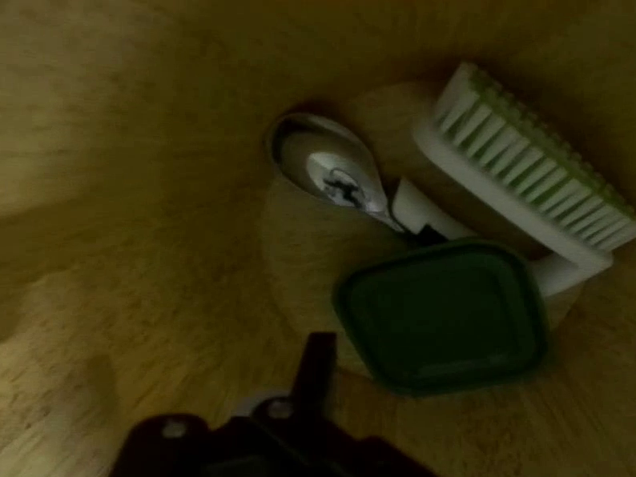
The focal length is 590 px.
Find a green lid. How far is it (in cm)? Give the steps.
Location: (444, 320)
Edges: (348, 338), (540, 298)
Apparent size = sqrt((540 - 348)^2 + (338 - 298)^2) = 196 px
True size: about 8.8 cm
Distance = focal length * true size / apparent size = 590 * 8.8 / 196 = 26.5 cm
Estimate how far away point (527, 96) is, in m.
0.234
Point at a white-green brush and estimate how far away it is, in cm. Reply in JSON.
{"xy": [526, 171], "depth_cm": 22.5}
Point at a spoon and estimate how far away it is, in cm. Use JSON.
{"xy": [334, 163], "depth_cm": 23.6}
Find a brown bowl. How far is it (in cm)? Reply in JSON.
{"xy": [90, 241], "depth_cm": 17.6}
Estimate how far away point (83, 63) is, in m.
0.120
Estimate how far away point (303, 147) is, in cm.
23.2
